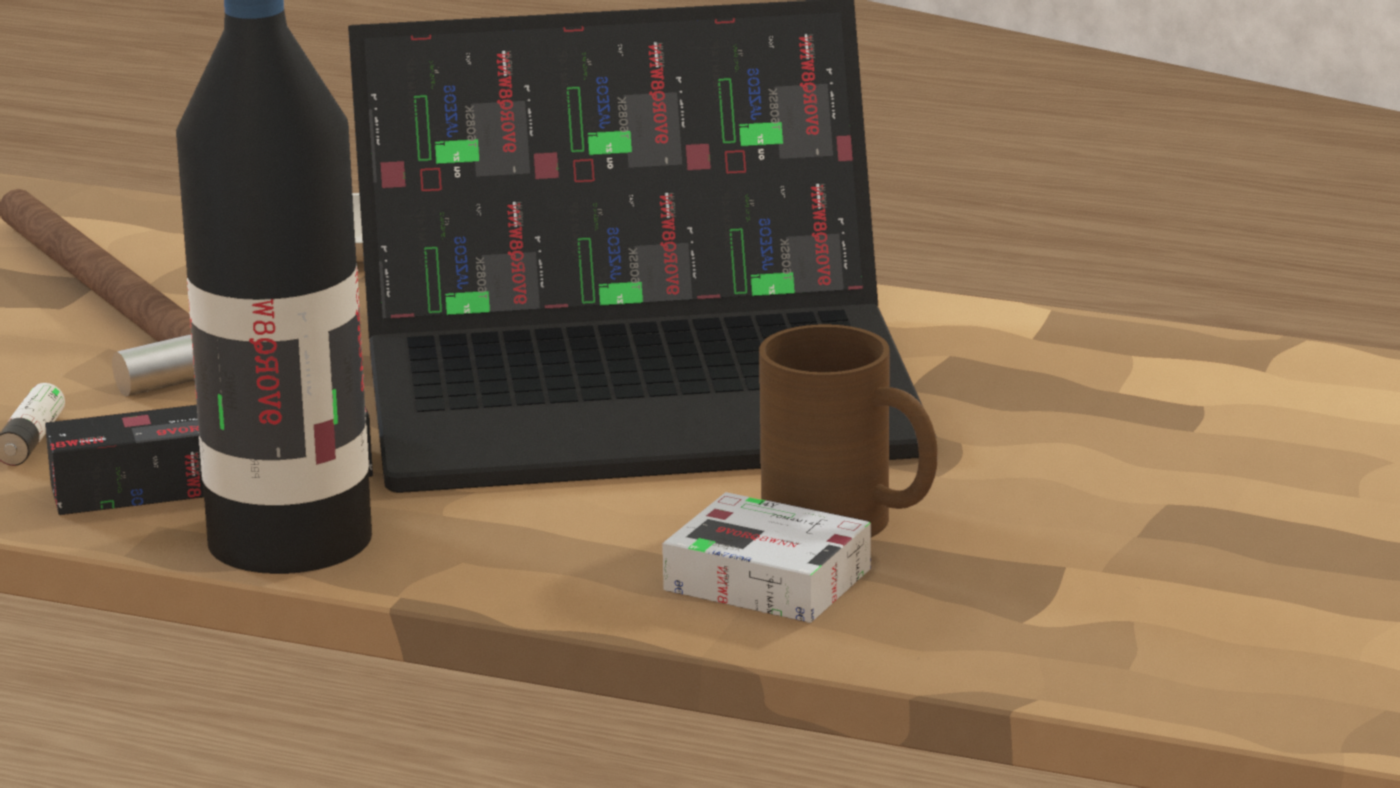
The camera sees pixel 782,221 at a depth of 228 cm.
In the real scene, the bottle @ 273,303 and the box @ 767,557 are separated by 28 cm, point to point.
Seen from the camera, the mug @ 835,424 lies at a depth of 197 cm.
The mug @ 835,424 lies at a distance from the battery @ 29,423 of about 47 cm.
The range from the camera to the box @ 767,557 is 192 cm.
